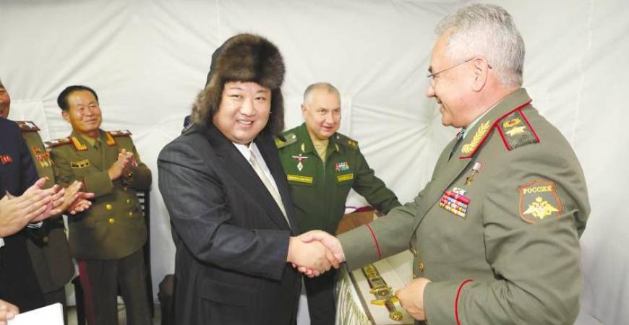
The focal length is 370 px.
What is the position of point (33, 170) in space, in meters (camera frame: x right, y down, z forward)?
(-1.54, 0.05, 2.00)

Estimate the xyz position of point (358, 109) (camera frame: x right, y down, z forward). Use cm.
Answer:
(44, -53, 361)

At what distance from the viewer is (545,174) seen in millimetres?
1025

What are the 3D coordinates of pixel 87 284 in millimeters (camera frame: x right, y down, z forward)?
(-1721, 928, 2764)

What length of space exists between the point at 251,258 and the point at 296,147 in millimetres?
1621

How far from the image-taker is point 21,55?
3061 mm

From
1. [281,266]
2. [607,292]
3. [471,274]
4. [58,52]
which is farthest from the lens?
[58,52]

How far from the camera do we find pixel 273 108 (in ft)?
6.51

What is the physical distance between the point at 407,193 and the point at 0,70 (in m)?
3.87

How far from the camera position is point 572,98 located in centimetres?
210

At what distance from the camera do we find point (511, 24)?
3.90ft

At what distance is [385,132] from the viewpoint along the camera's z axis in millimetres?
3729

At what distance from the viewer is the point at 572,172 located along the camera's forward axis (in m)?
1.04

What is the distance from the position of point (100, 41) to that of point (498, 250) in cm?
342

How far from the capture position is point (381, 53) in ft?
11.5

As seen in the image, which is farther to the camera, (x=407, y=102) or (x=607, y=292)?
(x=407, y=102)

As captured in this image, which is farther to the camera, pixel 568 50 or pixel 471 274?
pixel 568 50

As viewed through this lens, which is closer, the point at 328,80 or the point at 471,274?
the point at 471,274

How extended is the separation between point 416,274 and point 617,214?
44.9 inches

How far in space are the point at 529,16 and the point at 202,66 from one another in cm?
263

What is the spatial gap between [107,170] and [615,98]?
10.6ft

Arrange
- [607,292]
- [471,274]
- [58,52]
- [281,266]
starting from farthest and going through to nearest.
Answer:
1. [58,52]
2. [607,292]
3. [281,266]
4. [471,274]

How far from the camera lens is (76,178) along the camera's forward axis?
2.68m
